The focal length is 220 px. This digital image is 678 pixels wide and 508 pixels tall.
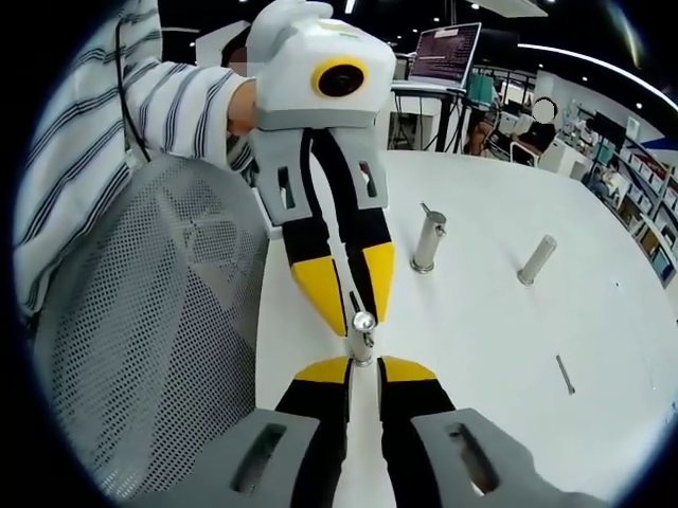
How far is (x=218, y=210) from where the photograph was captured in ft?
0.72

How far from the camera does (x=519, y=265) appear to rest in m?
0.23

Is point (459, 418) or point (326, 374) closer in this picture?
point (459, 418)

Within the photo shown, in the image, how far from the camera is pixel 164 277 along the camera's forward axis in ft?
0.47

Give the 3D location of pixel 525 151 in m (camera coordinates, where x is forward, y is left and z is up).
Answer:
(1.364, -1.531, 0.949)

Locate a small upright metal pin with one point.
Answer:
(362, 329)

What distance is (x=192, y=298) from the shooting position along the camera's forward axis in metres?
0.17

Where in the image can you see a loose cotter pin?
(564, 373)

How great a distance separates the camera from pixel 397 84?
41.2 cm

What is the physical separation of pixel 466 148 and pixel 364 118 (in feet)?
7.61

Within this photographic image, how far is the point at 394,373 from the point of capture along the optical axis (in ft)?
0.30

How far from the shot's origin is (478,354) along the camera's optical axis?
16.1 centimetres

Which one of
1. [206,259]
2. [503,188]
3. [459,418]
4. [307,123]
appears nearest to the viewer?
[459,418]

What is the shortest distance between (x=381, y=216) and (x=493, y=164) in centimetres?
55.0

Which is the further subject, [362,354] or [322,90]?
[362,354]

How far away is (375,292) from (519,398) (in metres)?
0.17

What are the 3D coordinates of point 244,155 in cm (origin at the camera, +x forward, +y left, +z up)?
(18.8, 10.8, 10.4)

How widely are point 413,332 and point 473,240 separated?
0.16 m

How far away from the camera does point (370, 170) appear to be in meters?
0.13
